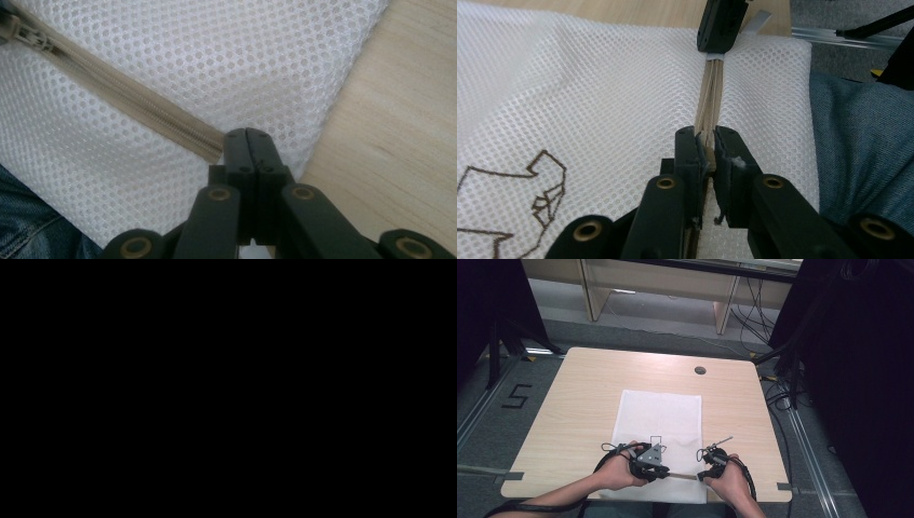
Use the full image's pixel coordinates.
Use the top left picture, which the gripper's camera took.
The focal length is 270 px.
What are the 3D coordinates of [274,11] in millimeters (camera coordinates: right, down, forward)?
(19, -50, 113)

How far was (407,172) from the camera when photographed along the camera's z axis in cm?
10.5

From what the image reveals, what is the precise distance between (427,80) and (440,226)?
56 millimetres

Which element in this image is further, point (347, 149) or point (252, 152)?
point (347, 149)

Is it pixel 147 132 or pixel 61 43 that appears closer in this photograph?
pixel 147 132

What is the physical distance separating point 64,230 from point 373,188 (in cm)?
22.9

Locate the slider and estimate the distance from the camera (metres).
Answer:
(31, 38), 0.110 metres

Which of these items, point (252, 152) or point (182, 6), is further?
point (182, 6)

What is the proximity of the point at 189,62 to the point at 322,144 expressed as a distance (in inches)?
2.49

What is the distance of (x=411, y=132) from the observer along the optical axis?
105mm

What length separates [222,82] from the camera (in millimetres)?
97

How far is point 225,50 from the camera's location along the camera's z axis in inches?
3.86

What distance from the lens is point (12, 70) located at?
0.421 ft

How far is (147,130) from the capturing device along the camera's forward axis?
99mm

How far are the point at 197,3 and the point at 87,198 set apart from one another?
92mm

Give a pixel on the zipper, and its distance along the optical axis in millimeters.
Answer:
(139, 106), 100 millimeters

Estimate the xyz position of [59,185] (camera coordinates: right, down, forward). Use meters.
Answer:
(-0.077, 0.025, 0.117)

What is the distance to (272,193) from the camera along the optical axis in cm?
7.0

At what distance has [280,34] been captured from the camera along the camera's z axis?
0.354 feet
